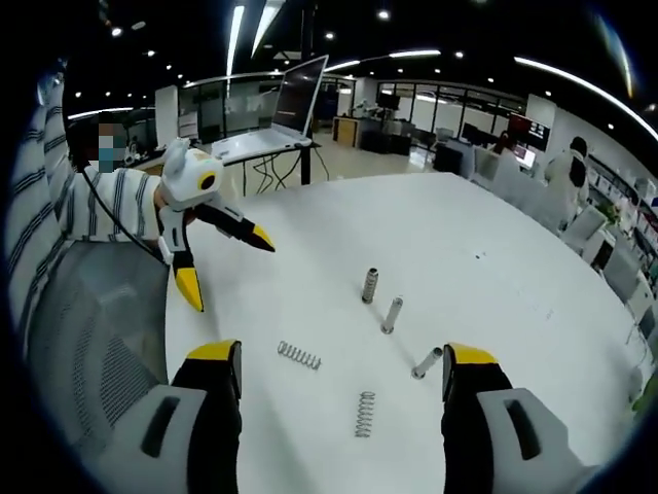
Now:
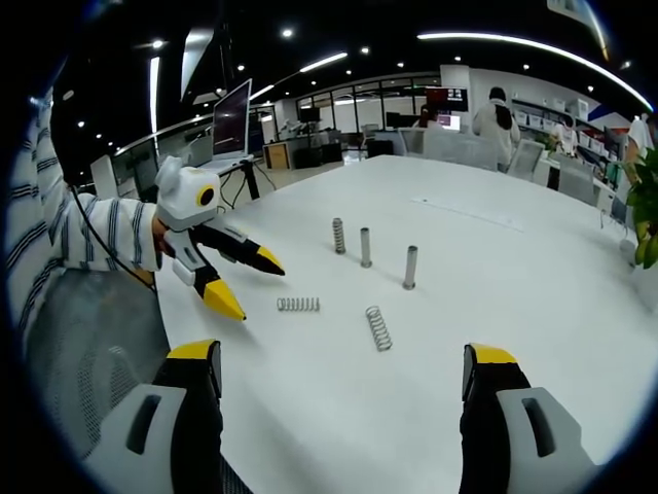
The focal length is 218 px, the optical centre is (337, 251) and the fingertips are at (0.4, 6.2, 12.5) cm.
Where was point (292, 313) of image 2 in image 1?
[289, 359]
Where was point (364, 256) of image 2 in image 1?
[388, 319]
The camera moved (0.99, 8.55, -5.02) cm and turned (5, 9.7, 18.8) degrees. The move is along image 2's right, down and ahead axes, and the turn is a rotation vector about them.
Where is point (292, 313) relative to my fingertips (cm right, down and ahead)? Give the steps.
In image 1: (289, 359)
Lens distortion: too large to triangulate
Depth: about 25.3 cm
Right of the camera: about -5.5 cm
Down from the camera: about 7.5 cm
From the fingertips = (right, down, depth) - fingertips = (-5.5, 7.5, 25.3) - (0.4, 6.2, 12.5) = (-5.9, 1.3, 12.8) cm
If I closed now, would that point be between the fingertips? no
